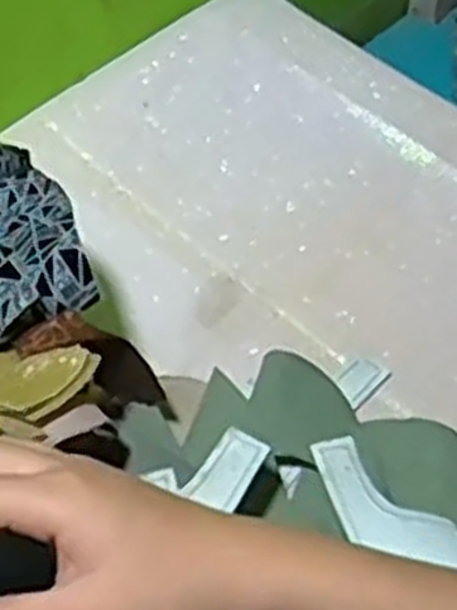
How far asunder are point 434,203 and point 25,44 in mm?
330

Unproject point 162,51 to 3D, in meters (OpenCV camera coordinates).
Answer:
(-0.056, -0.213, 0.835)

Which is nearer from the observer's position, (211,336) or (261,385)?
(261,385)

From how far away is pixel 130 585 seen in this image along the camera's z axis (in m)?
0.36

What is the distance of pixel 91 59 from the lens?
819 millimetres

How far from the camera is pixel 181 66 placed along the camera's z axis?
2.713 feet

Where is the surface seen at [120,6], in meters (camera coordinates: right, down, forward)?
(-0.088, -0.243, 0.812)

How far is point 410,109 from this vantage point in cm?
78.2

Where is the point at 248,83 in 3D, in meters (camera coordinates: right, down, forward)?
(0.016, -0.182, 0.821)

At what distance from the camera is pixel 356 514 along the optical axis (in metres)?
0.60

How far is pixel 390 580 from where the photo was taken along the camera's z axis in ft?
1.21

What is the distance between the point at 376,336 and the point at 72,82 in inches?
12.87

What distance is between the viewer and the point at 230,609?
362mm

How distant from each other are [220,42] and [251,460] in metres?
0.42

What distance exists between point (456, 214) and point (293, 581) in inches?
16.82

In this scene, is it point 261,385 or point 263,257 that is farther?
point 263,257

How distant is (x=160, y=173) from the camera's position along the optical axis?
2.537 ft

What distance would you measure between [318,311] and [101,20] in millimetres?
307

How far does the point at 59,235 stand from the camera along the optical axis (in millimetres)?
557
